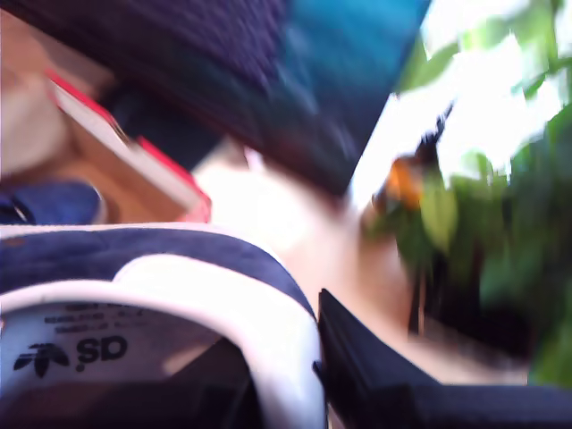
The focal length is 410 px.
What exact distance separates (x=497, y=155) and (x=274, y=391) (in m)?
0.31

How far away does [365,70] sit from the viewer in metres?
0.30

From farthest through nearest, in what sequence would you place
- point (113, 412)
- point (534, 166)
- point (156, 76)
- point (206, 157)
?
point (206, 157) → point (156, 76) → point (534, 166) → point (113, 412)

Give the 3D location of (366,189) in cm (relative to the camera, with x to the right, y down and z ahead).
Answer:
(9.6, -3.3, 51.9)

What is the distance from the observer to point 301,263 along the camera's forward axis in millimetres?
473

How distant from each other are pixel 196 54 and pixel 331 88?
0.14m

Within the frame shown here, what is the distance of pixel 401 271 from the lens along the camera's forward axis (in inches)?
19.38

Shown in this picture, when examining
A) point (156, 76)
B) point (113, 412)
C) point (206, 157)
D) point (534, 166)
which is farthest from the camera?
point (206, 157)

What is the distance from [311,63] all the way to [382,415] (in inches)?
11.72

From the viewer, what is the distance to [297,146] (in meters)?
0.38

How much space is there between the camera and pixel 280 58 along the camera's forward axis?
334 millimetres

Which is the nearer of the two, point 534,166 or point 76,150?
point 534,166

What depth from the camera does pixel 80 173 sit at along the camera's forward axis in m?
0.48

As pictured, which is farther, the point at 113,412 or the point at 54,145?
the point at 54,145

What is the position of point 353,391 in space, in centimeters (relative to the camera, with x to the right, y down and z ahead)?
(1.3, 3.6, 8.4)

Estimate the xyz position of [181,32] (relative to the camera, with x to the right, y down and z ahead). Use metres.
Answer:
(-0.098, -0.164, 0.367)

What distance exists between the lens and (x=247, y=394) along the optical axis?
8.1 cm

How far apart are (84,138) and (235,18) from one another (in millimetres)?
228

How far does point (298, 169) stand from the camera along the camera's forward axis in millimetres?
394

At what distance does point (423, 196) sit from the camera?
1.134 ft

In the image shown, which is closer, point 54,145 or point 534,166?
point 534,166

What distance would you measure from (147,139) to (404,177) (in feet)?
1.05

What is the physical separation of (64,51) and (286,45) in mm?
284
